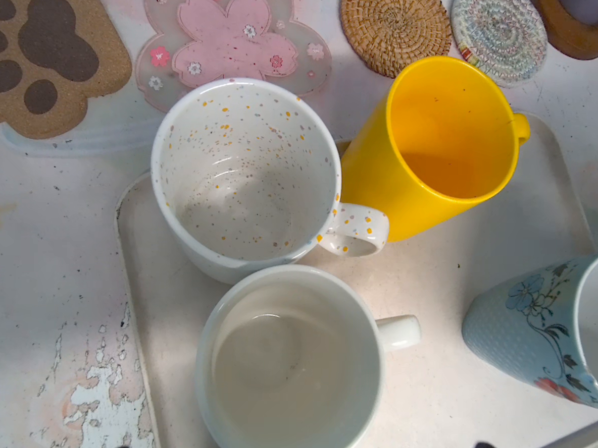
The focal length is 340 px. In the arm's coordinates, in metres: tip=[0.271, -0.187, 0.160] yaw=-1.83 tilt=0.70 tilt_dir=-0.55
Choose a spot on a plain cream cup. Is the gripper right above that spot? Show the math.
Plain cream cup: at (290, 368)
Spot straight below the gripper: (254, 374)
Error right in the picture ~ 0.025 m
Error up in the picture ~ 0.004 m
Picture right, in the arm's axes = (cos(yaw), sin(yaw)) = (cos(-1.83), sin(-1.83)) = (-0.256, -0.967)
Picture up, in the arm's axes = (-sin(yaw), cos(yaw)) = (0.967, -0.256)
Move = error right * picture right + error up * picture up = 0.025 * (-0.256, -0.967) + 0.004 * (0.967, -0.256) = (-0.003, -0.025) m
New position = tip + move = (0.271, -0.187) + (-0.003, -0.025) = (0.268, -0.212) m
Length of the move = sqrt((-0.003)**2 + (-0.025)**2) = 0.025 m
Lined up (within 0.02 m)? 0.025 >= 0.02, so no
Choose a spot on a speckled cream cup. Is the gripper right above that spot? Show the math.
Speckled cream cup: at (246, 169)
Spot straight below the gripper: (254, 374)
Error right in the picture ~ -0.010 m
Error up in the picture ~ 0.136 m
Picture right, in the arm's axes = (cos(yaw), sin(yaw)) = (cos(-1.83), sin(-1.83)) = (-0.256, -0.967)
Picture up, in the arm's axes = (-sin(yaw), cos(yaw)) = (0.967, -0.256)
Move = error right * picture right + error up * picture up = -0.010 * (-0.256, -0.967) + 0.136 * (0.967, -0.256) = (0.134, -0.025) m
New position = tip + move = (0.271, -0.187) + (0.134, -0.025) = (0.405, -0.212) m
Length of the move = sqrt(0.134**2 + (-0.025)**2) = 0.136 m
Lined up (within 0.02 m)? 0.136 >= 0.02, so no
